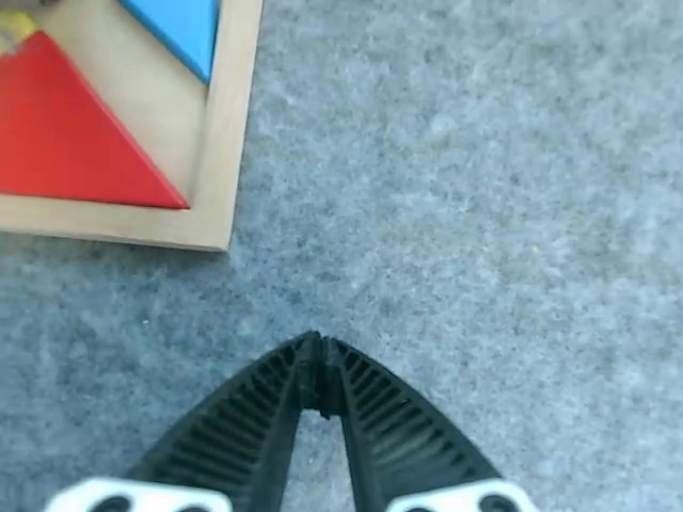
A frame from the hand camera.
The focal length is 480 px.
Pixel (394, 445) has a depth from the camera of 8.6 cm.
Pixel (588, 30) has a depth from the camera of 15.3 cm.
Pixel (165, 188) has a depth from the camera of 13.1 cm.
Pixel (122, 323) has a depth from the camera of 13.5 cm.
